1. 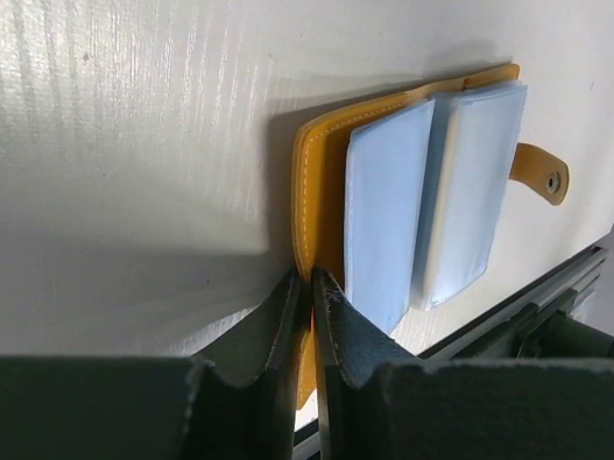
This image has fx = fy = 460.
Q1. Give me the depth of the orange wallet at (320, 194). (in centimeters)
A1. 13.3 cm.

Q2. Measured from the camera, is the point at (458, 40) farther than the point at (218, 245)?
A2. Yes.

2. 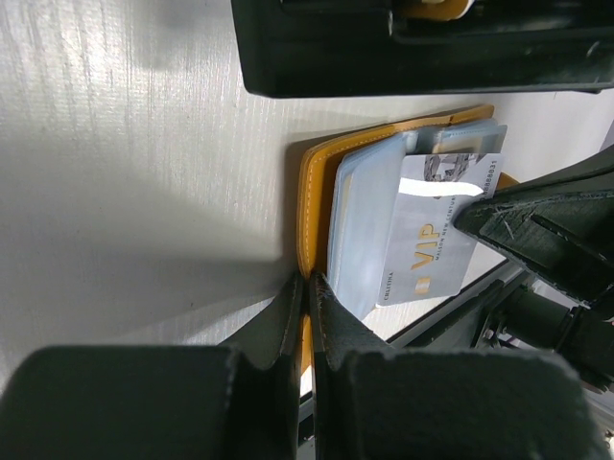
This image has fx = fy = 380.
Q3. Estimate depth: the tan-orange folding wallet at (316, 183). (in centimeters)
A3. 13.0 cm.

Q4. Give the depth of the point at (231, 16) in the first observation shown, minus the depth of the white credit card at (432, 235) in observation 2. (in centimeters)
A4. -9.2 cm.

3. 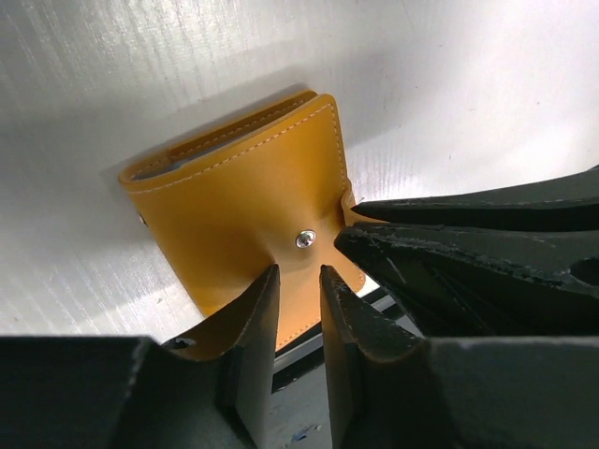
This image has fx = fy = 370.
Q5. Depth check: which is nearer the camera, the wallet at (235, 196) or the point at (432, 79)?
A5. The wallet at (235, 196).

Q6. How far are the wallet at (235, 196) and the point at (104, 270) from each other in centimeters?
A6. 5.6 cm.

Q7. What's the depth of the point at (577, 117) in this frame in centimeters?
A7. 25.2 cm.

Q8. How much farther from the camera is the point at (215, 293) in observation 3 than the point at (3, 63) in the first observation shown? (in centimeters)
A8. 7.1 cm.

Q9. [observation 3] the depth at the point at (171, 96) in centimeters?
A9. 11.1 cm.

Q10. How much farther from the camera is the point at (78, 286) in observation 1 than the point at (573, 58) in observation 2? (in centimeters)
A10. 3.8 cm.

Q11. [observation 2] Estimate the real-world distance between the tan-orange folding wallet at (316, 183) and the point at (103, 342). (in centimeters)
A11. 8.1 cm.

